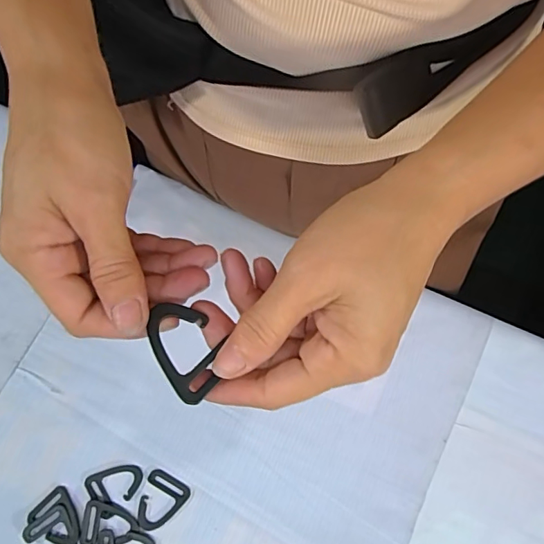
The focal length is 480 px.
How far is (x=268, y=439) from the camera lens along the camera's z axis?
387mm

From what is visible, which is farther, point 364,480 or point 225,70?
point 364,480

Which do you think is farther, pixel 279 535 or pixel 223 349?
pixel 279 535

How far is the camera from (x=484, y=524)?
1.203 ft

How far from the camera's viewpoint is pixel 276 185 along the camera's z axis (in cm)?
35.2

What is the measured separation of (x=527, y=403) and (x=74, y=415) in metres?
0.38

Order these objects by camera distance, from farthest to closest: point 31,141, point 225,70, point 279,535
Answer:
1. point 279,535
2. point 225,70
3. point 31,141

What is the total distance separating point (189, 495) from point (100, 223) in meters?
0.27

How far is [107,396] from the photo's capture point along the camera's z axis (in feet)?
1.31

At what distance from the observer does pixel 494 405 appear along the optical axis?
15.86 inches

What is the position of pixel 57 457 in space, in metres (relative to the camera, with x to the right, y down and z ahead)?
(-0.177, 0.153, 0.377)

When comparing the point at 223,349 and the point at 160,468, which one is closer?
the point at 223,349

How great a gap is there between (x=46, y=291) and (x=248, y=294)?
8.7 centimetres

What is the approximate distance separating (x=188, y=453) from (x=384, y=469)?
0.530ft

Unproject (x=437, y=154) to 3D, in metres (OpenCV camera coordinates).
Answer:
(0.063, -0.044, 0.193)

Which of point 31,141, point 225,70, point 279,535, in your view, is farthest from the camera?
point 279,535

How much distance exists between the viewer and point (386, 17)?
24.7 centimetres

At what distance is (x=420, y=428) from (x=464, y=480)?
52 mm

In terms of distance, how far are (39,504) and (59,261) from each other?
0.27 meters

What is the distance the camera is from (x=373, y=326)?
18.3 centimetres

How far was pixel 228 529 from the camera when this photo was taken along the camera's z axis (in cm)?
36.0

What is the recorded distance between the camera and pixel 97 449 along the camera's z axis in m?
0.38

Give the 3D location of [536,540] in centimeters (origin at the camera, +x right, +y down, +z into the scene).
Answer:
(20.8, 21.2, 36.5)
